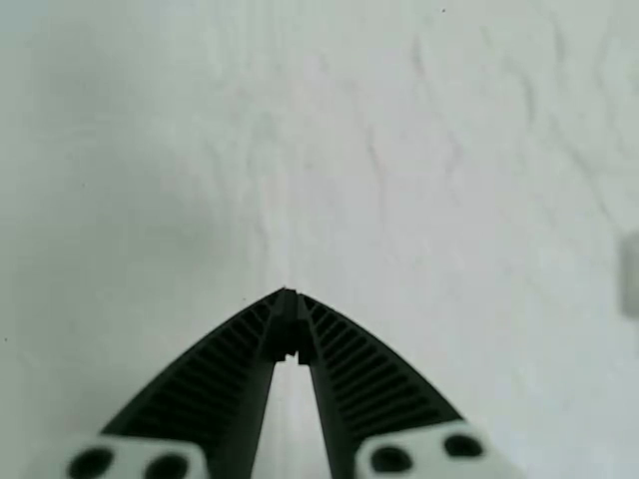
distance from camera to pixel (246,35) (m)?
0.198 m
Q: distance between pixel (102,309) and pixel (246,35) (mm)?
143 mm
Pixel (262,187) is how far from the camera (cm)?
19.9 cm
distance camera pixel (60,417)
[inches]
8.8 in
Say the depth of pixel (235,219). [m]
0.202 m
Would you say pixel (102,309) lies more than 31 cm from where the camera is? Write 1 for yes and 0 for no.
0
